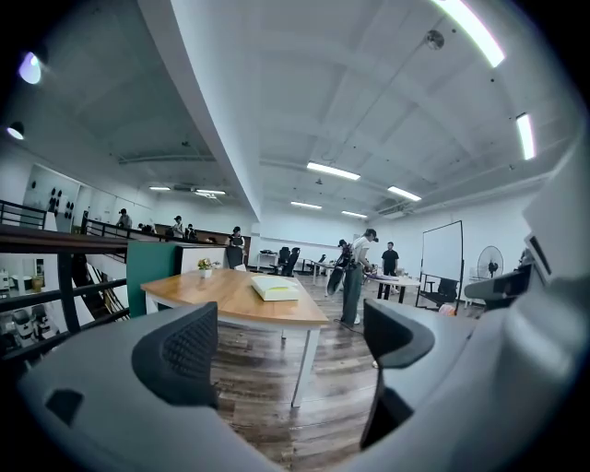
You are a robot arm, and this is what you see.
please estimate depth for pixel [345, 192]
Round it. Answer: About 492 cm.
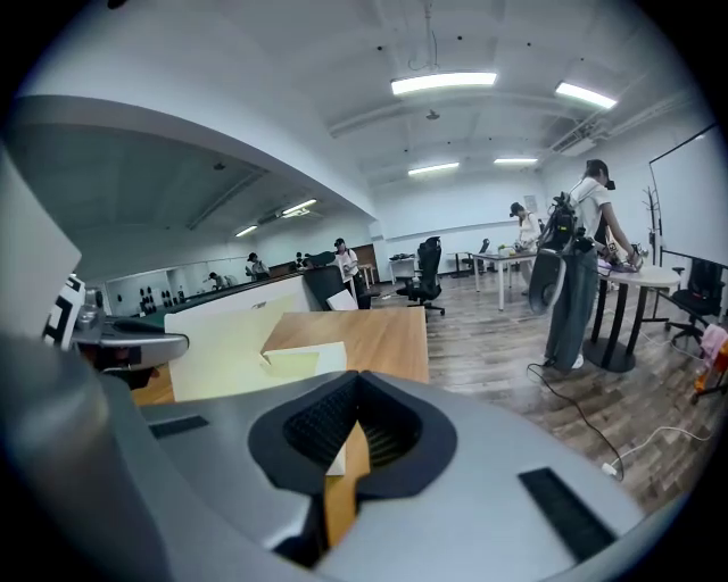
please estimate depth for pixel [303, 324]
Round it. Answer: About 81 cm.
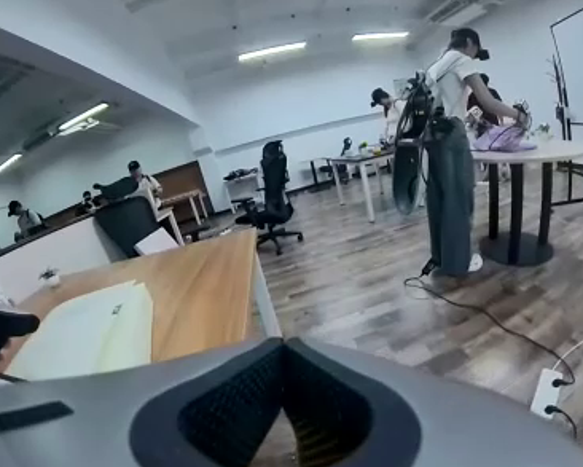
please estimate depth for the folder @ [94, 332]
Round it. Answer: About 26 cm.
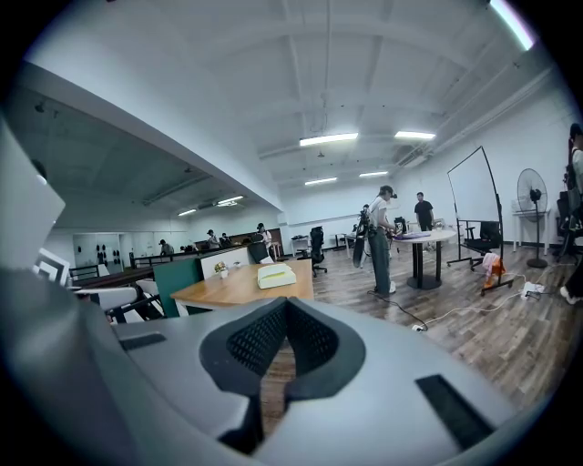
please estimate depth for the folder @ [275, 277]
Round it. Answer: About 85 cm.
